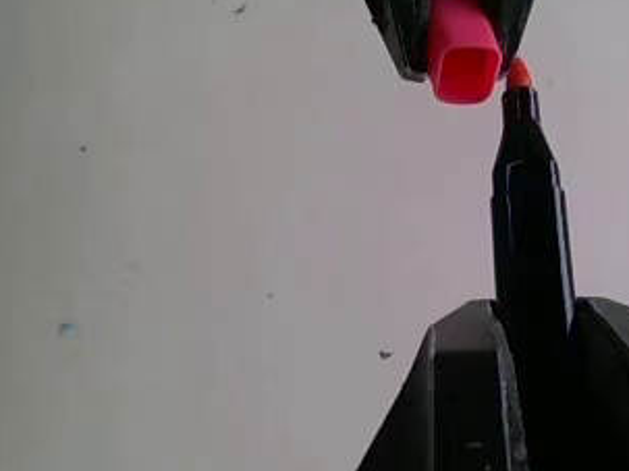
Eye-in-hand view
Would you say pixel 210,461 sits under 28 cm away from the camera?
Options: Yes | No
Yes
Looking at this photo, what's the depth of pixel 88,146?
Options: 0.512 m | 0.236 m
0.236 m
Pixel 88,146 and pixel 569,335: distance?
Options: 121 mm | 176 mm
176 mm
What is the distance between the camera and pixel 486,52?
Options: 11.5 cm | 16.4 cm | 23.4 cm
11.5 cm
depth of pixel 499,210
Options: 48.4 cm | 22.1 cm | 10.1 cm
10.1 cm
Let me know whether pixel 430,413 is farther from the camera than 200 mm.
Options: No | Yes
No
